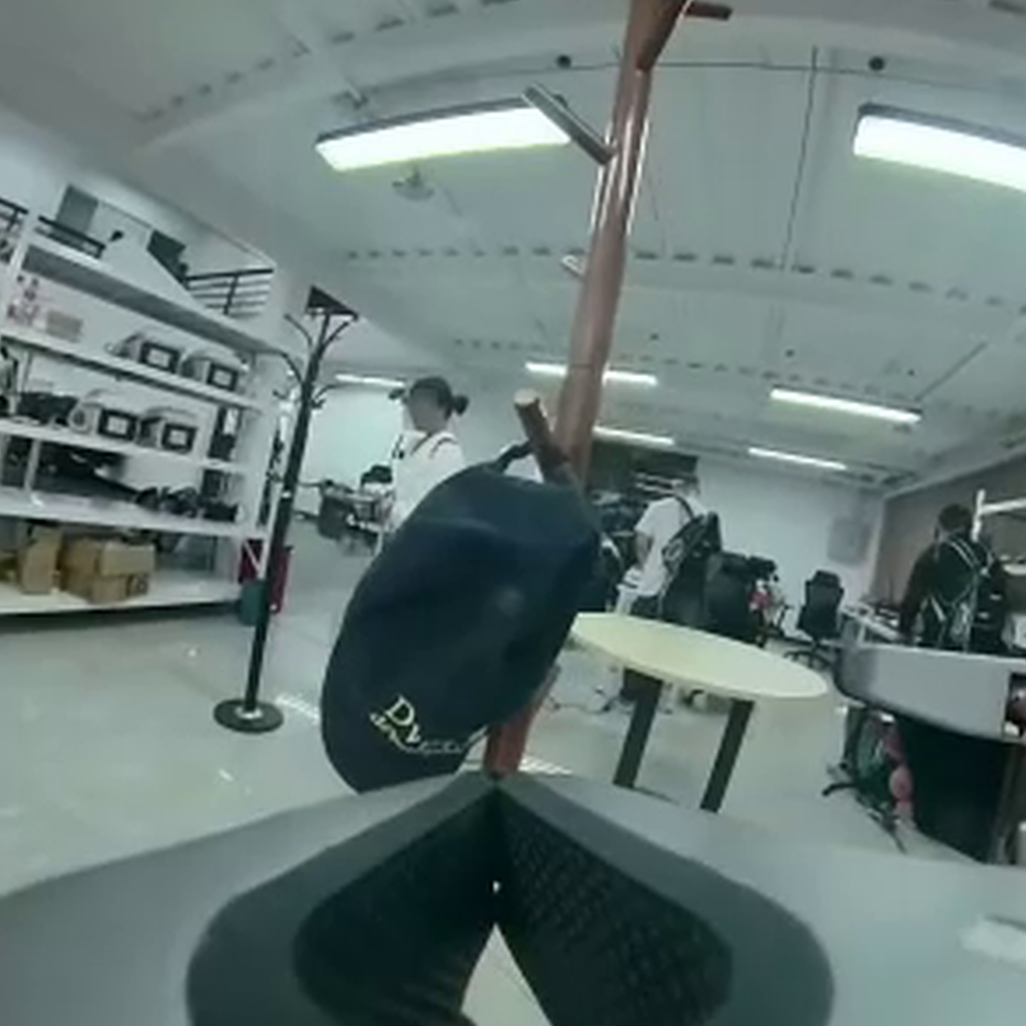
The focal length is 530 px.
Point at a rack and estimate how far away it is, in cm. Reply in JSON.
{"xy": [604, 225], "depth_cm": 39.3}
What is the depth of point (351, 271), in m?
4.22
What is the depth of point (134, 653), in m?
2.34
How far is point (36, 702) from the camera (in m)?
1.63
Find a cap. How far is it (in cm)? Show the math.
Pixel: (442, 635)
Edges: (362, 575), (538, 684)
Size in pixels = sqrt((538 - 362)^2 + (684 - 575)^2) = 207 px
Actual size ≈ 12.3 cm
Distance = focal length * actual size / size in pixels = 530 * 12.3 / 207 = 31.5 cm
